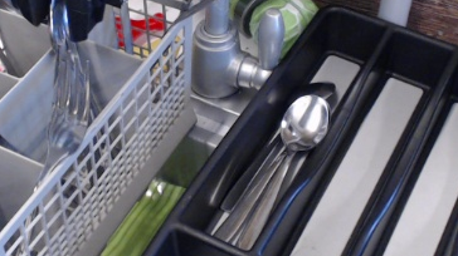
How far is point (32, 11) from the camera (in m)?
0.51
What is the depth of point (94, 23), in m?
0.51
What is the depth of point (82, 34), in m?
0.49
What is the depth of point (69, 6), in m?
0.48
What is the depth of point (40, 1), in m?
0.52
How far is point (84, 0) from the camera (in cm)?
46.8
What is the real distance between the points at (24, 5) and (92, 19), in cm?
4.5
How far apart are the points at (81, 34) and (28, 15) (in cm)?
4.1
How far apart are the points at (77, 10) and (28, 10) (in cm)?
4.7
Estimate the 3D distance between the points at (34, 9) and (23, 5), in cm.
1.2
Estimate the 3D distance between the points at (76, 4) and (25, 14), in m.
0.05
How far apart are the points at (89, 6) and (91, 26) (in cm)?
3.4
